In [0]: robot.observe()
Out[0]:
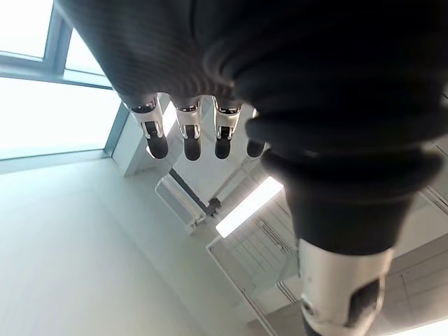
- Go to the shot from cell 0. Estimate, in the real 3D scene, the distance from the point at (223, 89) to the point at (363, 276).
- About 8.7 cm apart.
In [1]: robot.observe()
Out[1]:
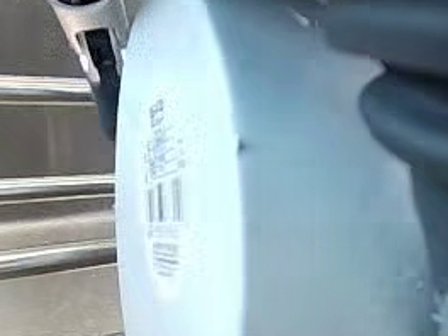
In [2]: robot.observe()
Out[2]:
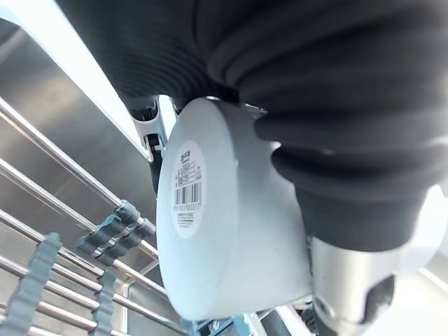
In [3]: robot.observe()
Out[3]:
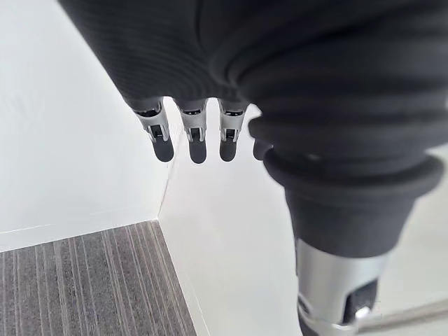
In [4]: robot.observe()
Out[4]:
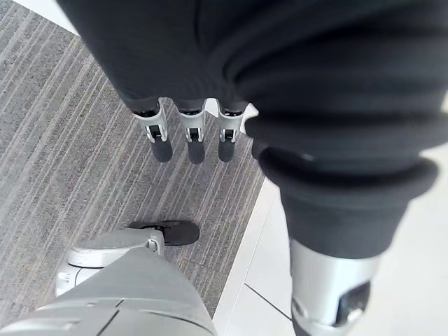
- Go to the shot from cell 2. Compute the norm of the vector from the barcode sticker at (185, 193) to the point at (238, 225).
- My estimate is 3.4 cm.
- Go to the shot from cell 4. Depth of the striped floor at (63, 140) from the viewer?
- About 51.3 cm from the camera.
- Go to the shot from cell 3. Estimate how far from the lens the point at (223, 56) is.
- Roughly 6.2 cm from the viewpoint.
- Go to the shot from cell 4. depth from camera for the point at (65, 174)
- About 50.9 cm from the camera.
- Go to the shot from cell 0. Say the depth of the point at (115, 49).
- Looks like 7.5 cm.
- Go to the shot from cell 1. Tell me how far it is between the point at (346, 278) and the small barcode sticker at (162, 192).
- They're about 3.5 cm apart.
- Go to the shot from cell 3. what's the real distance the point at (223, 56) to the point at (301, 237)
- 6.1 cm or so.
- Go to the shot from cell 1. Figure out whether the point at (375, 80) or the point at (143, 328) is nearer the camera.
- The point at (375, 80) is in front.
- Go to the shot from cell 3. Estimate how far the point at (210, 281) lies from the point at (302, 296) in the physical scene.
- Around 39.4 cm, point to point.
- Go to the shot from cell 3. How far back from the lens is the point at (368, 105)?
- About 4.8 cm.
